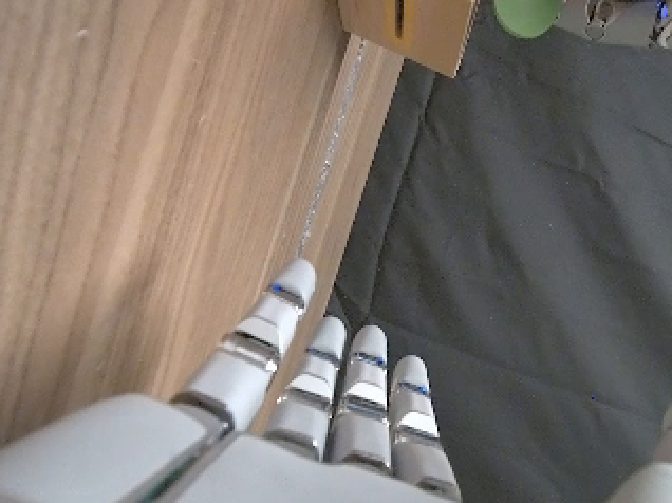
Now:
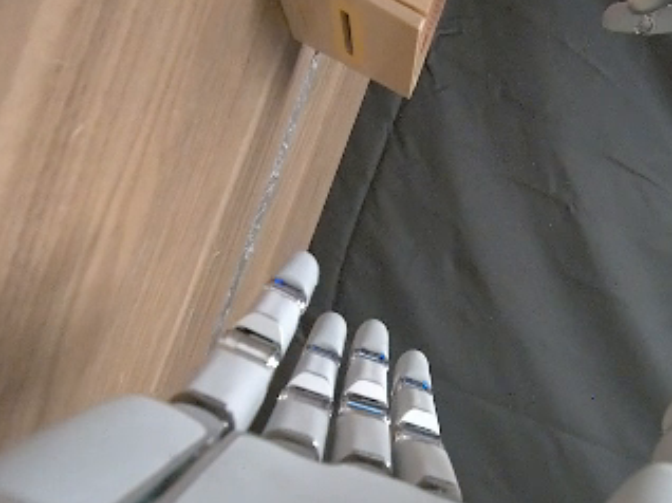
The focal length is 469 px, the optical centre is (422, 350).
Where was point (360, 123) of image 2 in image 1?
[392, 113]
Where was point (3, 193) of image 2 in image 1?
[156, 172]
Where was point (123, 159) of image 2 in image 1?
[227, 145]
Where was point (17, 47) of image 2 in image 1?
[172, 49]
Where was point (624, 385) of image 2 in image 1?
[660, 354]
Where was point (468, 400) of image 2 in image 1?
[504, 374]
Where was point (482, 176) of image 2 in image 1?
[512, 156]
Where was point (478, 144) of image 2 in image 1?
[507, 126]
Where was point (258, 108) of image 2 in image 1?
[317, 100]
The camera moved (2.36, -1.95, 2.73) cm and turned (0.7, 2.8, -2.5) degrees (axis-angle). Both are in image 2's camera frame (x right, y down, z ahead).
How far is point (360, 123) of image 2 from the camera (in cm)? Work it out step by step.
In image 1: (392, 113)
Lens distortion: small, but non-square pixels can throw off triangulation
Estimated depth ~ 65.1 cm
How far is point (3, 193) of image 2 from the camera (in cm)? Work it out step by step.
In image 1: (156, 172)
Lens distortion: small, but non-square pixels can throw off triangulation
Estimated depth ~ 14.5 cm
